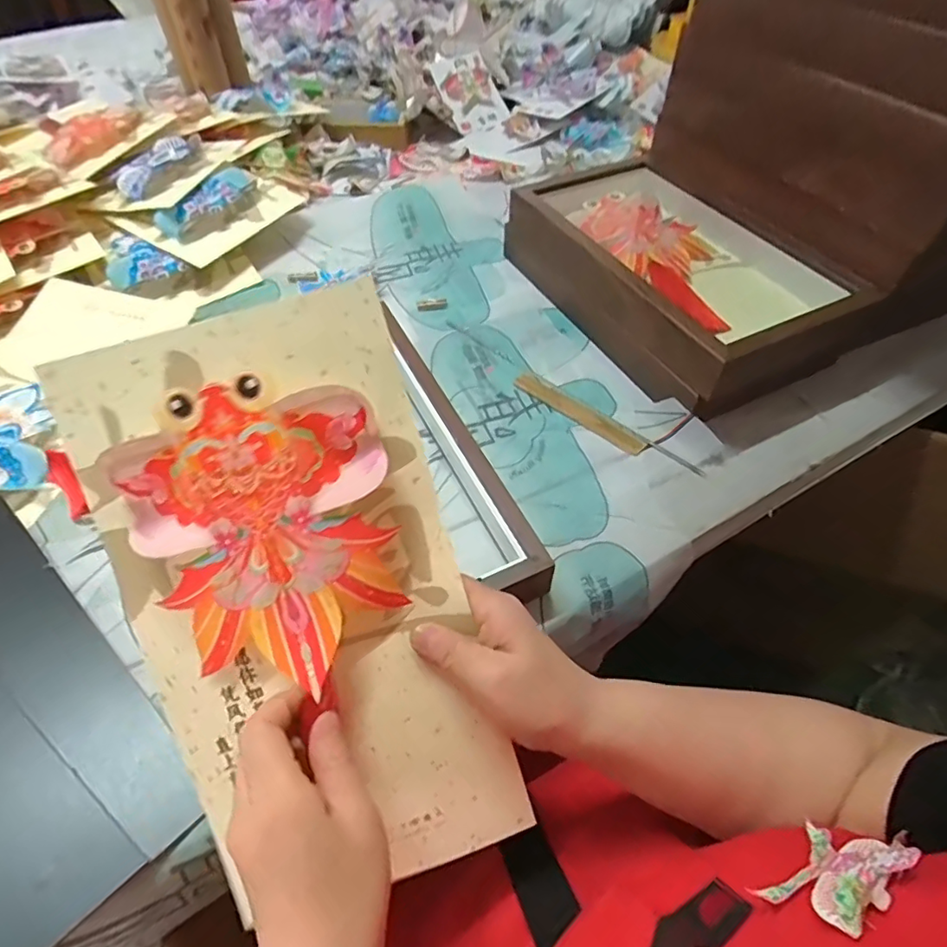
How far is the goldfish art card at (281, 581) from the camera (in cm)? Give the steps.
Endpoints: (235, 312), (405, 879)
Actual size ~ 31.2 cm
Size in pixels = sqrt((405 - 235)**2 + (879 - 312)**2) = 592 px
Focal length ~ 550 px
Distance from the camera = focal length * actual size / size in pixels = 550 * 31.2 / 592 = 29.0 cm
